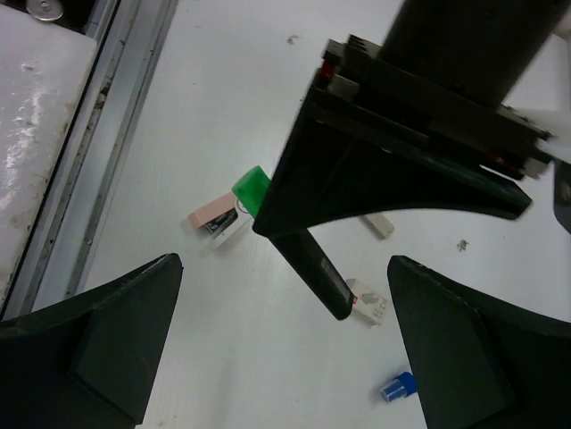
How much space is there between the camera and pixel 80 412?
3.11 inches

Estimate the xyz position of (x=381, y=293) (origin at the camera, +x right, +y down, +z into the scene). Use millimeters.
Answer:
(117, 95, 415)

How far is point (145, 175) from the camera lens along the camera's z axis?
13.47 inches

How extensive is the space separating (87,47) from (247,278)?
280 millimetres

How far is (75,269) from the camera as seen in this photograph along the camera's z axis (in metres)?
0.306

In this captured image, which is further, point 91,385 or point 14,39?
point 14,39

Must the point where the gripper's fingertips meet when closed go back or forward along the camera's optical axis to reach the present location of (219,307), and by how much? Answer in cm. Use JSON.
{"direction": "forward", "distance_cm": 19.4}

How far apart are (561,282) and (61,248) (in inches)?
26.69

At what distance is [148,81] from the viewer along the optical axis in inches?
14.31

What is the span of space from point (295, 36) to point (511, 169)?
37.7cm

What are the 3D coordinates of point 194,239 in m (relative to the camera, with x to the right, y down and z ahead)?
(-0.086, 0.026, 0.347)

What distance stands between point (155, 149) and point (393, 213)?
0.292m

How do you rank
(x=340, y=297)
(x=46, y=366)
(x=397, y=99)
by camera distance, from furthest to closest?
(x=340, y=297) > (x=397, y=99) > (x=46, y=366)

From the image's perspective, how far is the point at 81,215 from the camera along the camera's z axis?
317 mm

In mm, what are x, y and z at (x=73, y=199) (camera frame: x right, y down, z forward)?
(-190, -12, 316)

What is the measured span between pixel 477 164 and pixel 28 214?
0.337 meters

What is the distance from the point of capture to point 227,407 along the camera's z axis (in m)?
0.325

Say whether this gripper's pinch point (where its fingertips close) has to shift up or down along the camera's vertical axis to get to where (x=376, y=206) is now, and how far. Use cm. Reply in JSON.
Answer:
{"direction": "up", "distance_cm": 2.4}

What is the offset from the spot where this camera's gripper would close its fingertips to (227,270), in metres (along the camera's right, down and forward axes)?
(-0.055, 0.037, 0.204)

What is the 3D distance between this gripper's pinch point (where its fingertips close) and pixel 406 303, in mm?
52

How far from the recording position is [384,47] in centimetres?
13.9

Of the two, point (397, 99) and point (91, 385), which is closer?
point (91, 385)

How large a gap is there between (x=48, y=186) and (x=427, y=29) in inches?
12.85

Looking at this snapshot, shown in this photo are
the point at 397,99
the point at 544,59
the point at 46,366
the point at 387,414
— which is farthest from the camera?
the point at 544,59

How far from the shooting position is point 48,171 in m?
0.312

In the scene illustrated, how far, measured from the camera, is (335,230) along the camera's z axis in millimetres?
410

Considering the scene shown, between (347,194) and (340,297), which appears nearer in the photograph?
(347,194)
